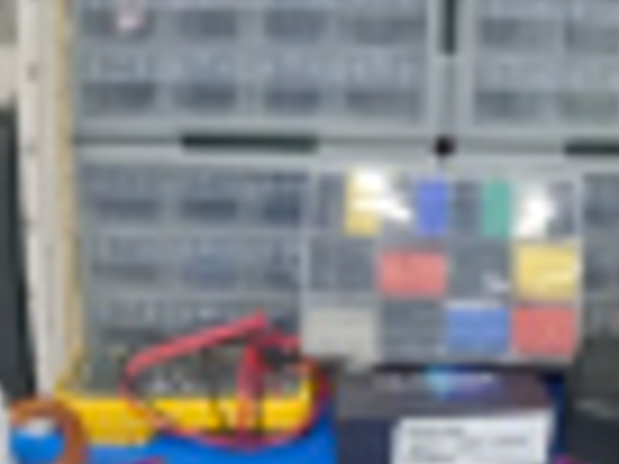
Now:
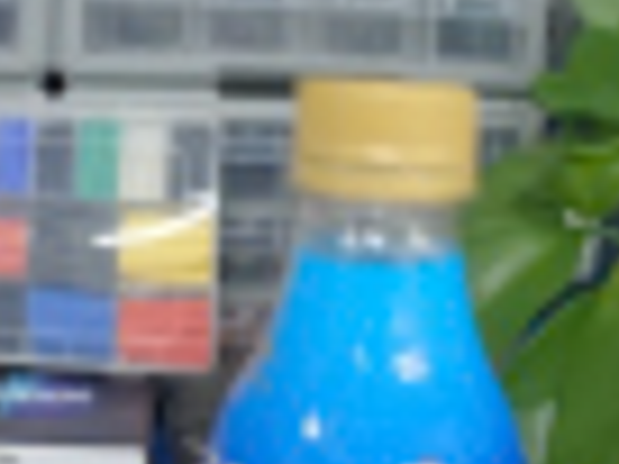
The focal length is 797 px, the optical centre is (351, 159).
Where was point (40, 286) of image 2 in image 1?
[455, 303]
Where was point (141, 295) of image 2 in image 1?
[529, 306]
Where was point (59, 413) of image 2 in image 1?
[482, 393]
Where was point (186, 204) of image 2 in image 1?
[560, 240]
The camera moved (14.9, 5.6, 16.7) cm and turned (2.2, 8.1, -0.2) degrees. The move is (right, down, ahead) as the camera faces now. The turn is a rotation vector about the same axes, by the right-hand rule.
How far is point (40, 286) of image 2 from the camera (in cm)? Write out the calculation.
Match in image 1: (455, 303)
Lens distortion: too large to triangulate
Depth by eye ≈ 37.2 cm
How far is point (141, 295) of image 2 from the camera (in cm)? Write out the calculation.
Match in image 1: (529, 306)
Lens distortion: too large to triangulate
Depth by eye ≈ 37.9 cm
